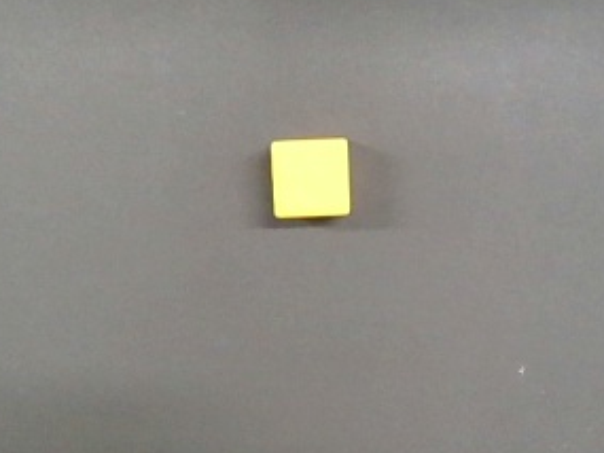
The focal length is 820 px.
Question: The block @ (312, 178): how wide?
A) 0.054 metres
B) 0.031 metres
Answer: A) 0.054 metres

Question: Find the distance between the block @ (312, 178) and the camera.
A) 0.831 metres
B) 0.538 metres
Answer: B) 0.538 metres

